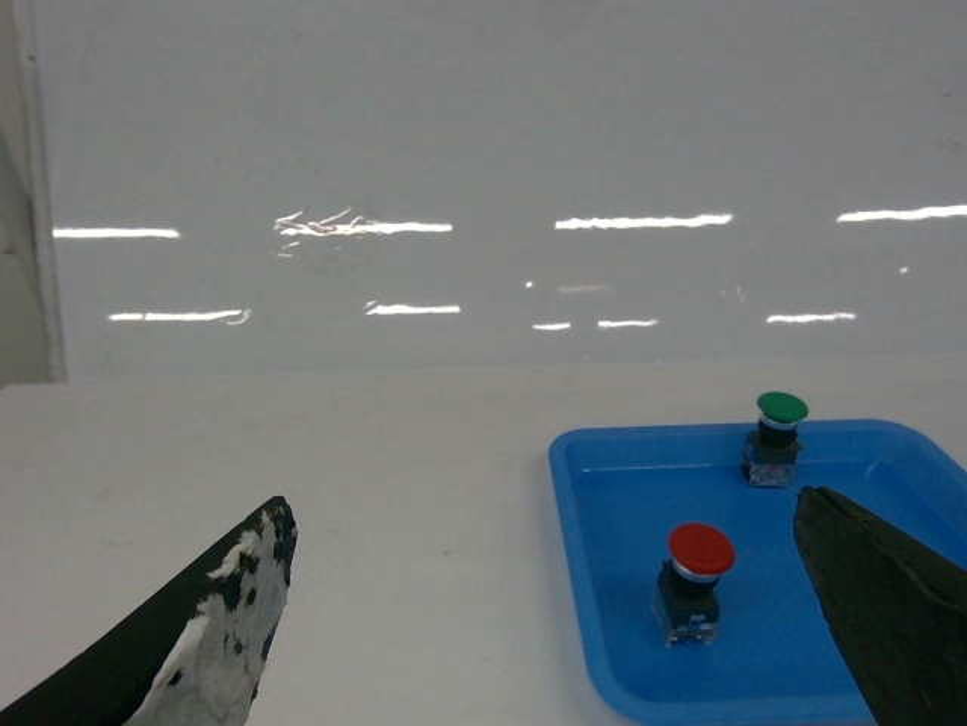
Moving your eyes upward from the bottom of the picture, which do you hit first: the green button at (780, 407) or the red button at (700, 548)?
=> the red button
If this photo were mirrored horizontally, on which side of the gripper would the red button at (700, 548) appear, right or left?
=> left
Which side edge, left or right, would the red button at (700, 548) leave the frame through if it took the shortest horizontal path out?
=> right
